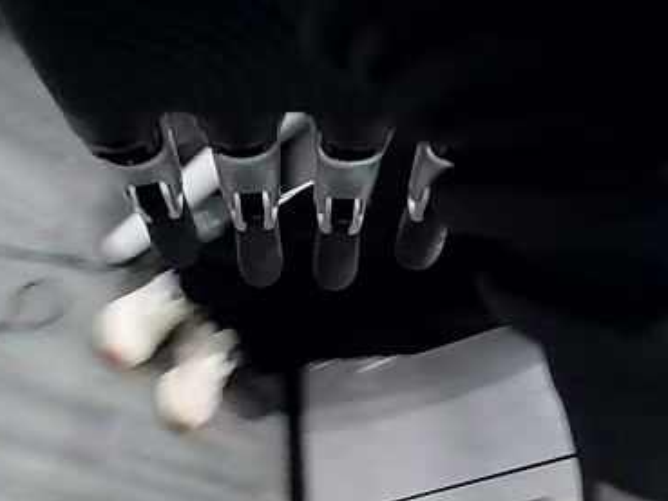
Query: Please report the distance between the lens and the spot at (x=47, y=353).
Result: 73.8 cm
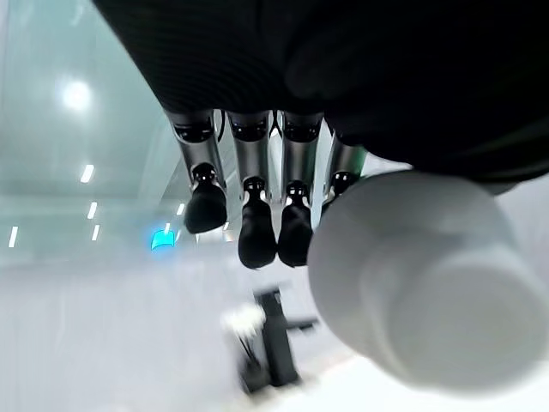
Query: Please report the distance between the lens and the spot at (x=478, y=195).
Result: 7.3 cm
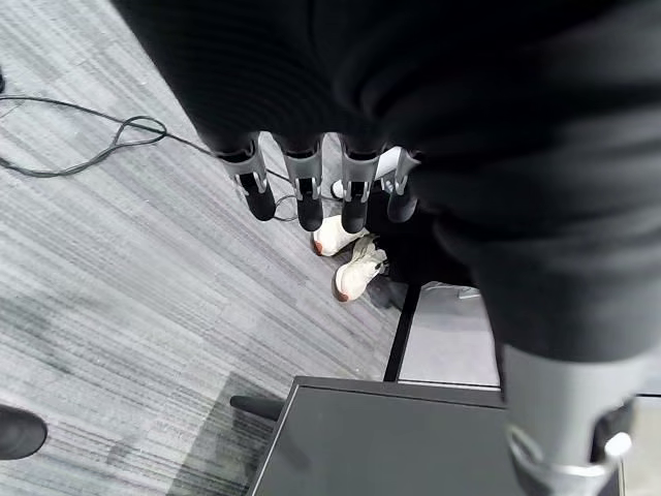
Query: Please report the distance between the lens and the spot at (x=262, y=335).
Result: 71.8 cm
